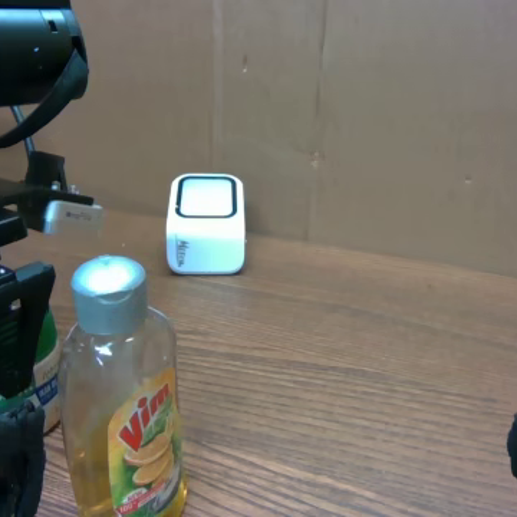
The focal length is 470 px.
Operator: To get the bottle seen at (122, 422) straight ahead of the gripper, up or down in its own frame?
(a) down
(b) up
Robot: (a)
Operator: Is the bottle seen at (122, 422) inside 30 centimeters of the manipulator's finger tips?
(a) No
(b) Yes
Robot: (b)
